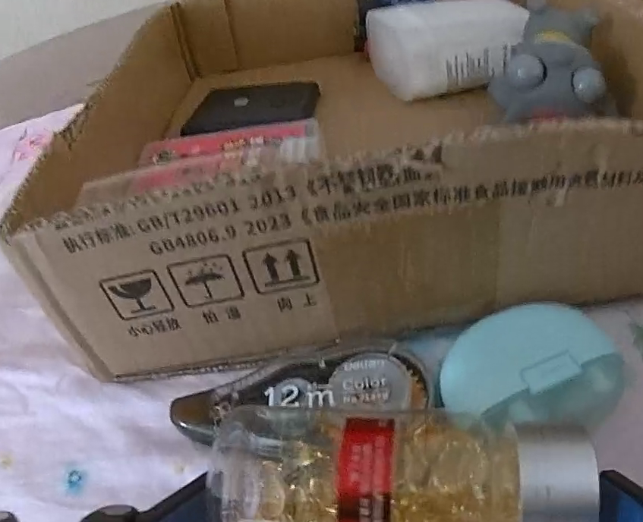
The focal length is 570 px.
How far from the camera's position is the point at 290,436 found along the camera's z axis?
125 mm

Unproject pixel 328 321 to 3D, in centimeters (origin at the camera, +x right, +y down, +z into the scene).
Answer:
(0.2, 2.0, 18.3)

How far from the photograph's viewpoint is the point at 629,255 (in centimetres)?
16.7

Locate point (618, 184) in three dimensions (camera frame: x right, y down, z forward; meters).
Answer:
(0.085, -0.025, 0.148)

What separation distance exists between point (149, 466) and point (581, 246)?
15.8 centimetres

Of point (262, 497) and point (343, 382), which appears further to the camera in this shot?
point (343, 382)

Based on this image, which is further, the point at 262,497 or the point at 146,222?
the point at 146,222

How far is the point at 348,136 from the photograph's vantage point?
0.274 meters

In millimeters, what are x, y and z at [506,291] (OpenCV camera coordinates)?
(60, 9, 177)

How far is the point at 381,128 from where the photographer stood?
0.908ft

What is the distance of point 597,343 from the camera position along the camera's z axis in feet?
0.512

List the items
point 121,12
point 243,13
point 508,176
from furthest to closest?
point 121,12, point 243,13, point 508,176

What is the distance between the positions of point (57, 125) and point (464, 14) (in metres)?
0.293

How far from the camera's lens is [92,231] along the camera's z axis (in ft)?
0.499

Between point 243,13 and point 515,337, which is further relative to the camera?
point 243,13

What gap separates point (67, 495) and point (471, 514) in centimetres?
13.9

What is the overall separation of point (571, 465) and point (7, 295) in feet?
0.840

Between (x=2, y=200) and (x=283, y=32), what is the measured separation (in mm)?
208

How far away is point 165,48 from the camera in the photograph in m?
0.317

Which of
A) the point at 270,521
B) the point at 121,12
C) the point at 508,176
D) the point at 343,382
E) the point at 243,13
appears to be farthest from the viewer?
the point at 121,12

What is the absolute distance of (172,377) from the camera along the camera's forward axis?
7.78 inches

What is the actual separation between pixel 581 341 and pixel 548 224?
0.037 m

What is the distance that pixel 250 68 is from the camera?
1.198 ft
